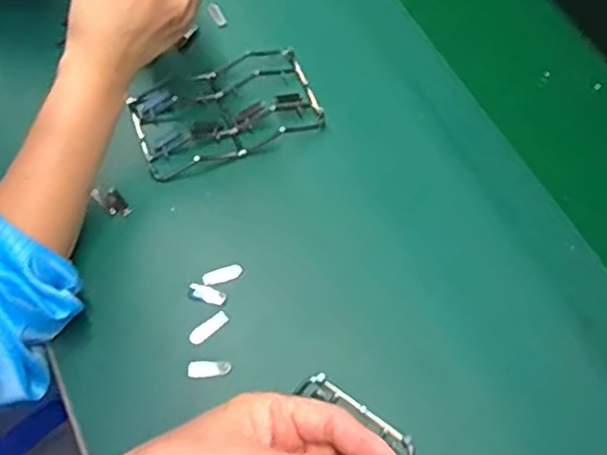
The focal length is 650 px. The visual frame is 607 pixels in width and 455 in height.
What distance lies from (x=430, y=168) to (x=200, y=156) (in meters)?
0.234

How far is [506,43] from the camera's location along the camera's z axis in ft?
2.163

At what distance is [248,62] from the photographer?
1.854ft

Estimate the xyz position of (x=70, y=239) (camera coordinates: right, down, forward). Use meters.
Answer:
(-0.167, 0.009, 0.471)

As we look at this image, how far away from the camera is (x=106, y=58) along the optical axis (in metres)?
0.445

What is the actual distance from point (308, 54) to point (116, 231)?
0.245 meters

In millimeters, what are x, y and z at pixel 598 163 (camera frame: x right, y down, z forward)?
(265, -57, 583)

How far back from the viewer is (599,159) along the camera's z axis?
58.2 centimetres

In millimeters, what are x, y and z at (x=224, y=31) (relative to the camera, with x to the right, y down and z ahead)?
(-71, -177, 600)

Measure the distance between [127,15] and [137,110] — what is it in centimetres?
12.8

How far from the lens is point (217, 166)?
0.527 metres

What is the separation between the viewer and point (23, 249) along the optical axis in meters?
0.410

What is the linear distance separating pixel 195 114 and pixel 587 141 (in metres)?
0.349

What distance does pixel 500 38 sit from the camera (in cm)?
66.4

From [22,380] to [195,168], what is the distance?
200 mm

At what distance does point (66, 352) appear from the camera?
46.7 centimetres

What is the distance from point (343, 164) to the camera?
2.112 feet

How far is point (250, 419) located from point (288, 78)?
339mm
